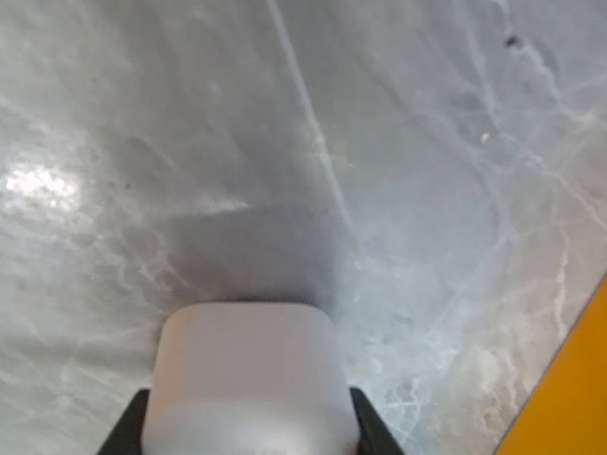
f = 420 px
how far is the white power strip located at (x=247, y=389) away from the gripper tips 2.4 centimetres
